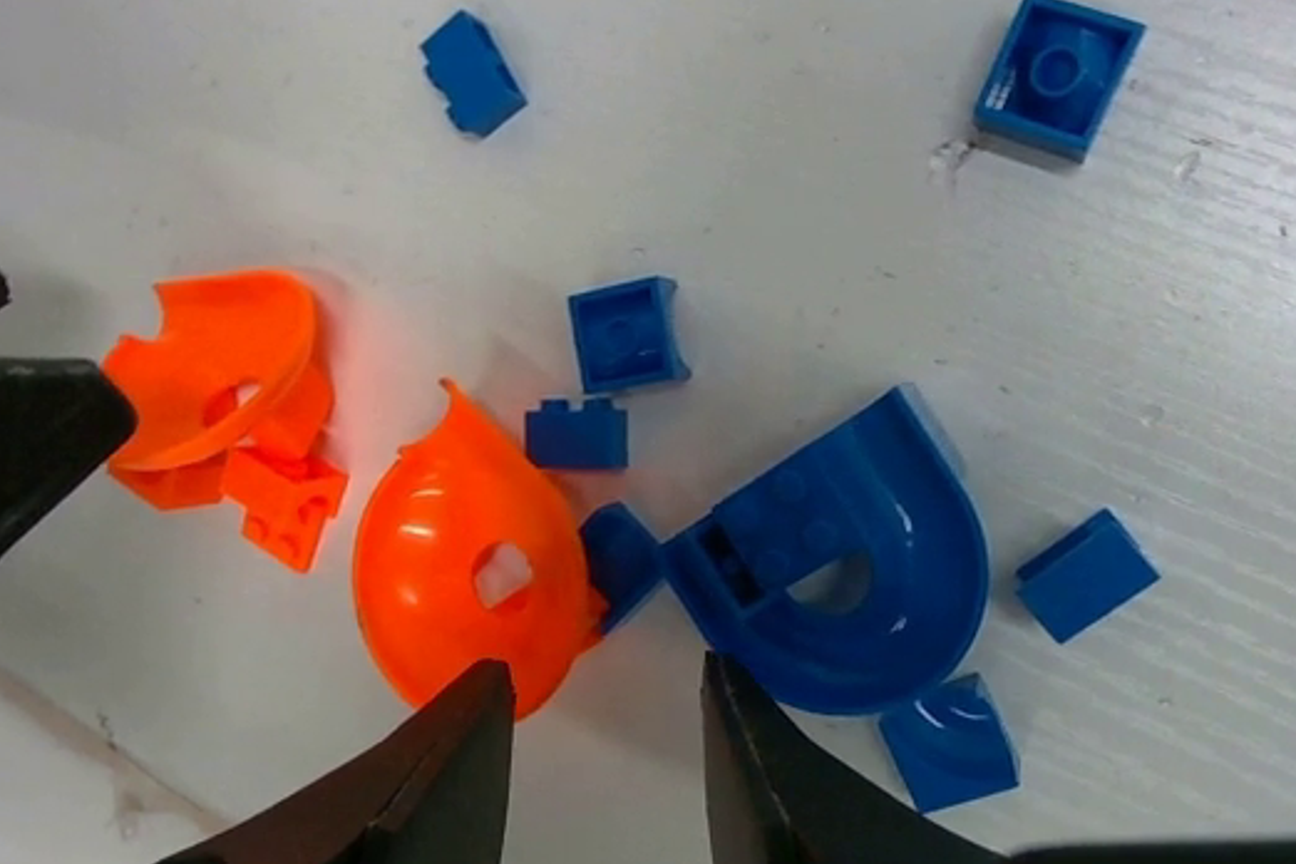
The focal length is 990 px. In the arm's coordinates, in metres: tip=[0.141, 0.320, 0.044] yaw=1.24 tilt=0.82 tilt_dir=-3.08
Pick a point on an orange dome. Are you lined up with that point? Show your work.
Orange dome: pixel (475, 572)
Where the gripper would land if it went straight down: (660, 645)
Offset right in the image ≈ -0.025 m
Offset up in the image ≈ 0.015 m
Image right, in the arm's axes = (cos(yaw), sin(yaw)) = (cos(1.24), sin(1.24)) = (0.325, 0.946)
Image up, in the arm's axes = (-sin(yaw), cos(yaw)) = (-0.946, 0.325)
Move = offset right * image right + offset up * image up = -0.025 * (0.325, 0.946) + 0.015 * (-0.946, 0.325) = (-0.022, -0.019) m
New position = tip + move = (0.141, 0.320) + (-0.022, -0.019) = (0.119, 0.301) m
Length of the move = sqrt((-0.022)^2 + (-0.019)^2) = 0.029 m
Lined up (within 0.02 m)? 0.029 >= 0.02, so no
